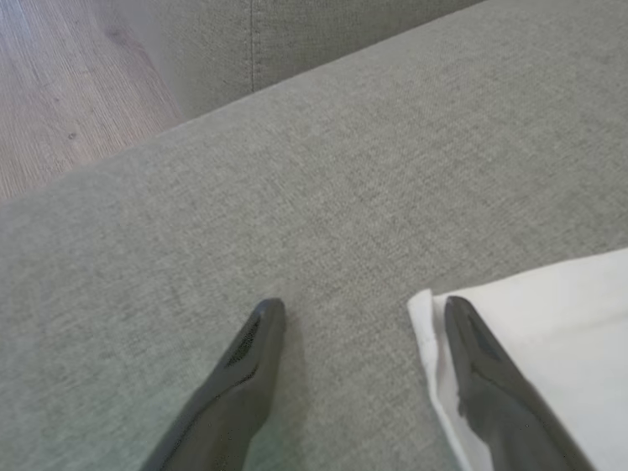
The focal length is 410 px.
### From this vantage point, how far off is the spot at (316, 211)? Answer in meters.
About 0.122 m

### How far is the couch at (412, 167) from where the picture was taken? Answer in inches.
About 5.0 in

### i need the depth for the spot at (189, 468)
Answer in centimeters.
About 6.0 cm

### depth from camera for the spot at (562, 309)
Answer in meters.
About 0.094 m

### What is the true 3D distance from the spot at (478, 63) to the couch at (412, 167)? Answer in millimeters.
About 56 mm

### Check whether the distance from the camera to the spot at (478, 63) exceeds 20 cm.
No

